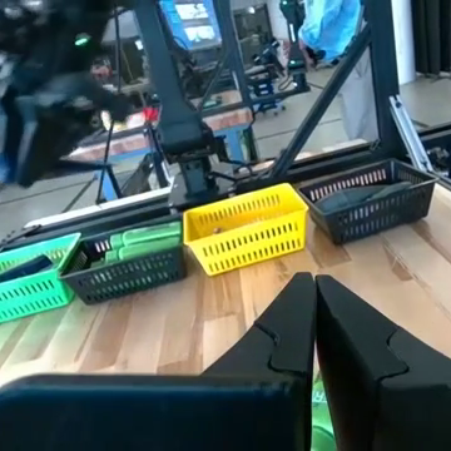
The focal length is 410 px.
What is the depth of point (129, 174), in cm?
203.2
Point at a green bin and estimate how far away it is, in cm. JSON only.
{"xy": [29, 295], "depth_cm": 49.8}
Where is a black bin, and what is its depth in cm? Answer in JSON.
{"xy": [357, 221], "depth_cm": 50.1}
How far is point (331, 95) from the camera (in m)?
0.690
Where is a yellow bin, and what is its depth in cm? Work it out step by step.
Position in the image: (246, 229)
Edge pixels: (188, 246), (307, 212)
Size in the image = sqrt((307 - 188)^2 + (246 - 212)^2) = 124 px
Physical size: about 14.7 cm
Depth = focal length * physical size / size in the image = 410 * 14.7 / 124 = 48.6 cm
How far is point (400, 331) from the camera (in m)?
0.073
